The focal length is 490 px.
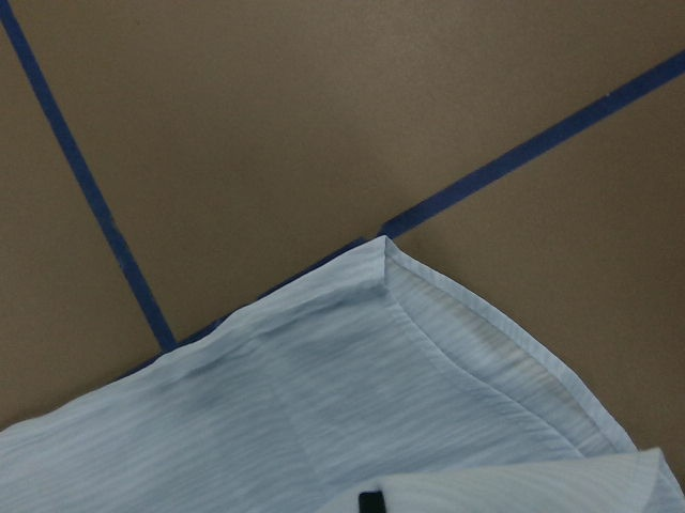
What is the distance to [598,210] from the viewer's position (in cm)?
24.5

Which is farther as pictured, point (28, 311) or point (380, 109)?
point (28, 311)

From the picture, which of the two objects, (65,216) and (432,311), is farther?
(65,216)

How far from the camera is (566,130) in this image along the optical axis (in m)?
0.251

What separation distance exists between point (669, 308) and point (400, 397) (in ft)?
0.449

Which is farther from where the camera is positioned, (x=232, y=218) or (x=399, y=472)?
(x=232, y=218)

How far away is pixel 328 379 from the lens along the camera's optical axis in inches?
10.13

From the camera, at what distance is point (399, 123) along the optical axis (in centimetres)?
26.4

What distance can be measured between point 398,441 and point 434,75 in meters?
0.192

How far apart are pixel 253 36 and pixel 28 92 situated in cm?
14.7

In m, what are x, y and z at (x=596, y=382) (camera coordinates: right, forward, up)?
(0.123, 0.240, -0.062)

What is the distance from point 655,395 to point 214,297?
228 mm

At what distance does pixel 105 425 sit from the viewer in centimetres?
26.7

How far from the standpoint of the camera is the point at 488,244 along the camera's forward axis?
0.828 ft

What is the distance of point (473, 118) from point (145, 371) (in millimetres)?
220

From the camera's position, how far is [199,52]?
289 millimetres

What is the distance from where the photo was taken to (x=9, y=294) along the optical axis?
0.960 ft

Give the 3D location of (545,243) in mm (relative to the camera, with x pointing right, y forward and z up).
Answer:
(101, 248, 6)

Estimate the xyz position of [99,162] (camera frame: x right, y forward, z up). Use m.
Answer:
(-0.145, 0.293, 0.055)

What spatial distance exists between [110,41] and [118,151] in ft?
0.227

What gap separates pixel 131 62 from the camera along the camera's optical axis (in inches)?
11.64
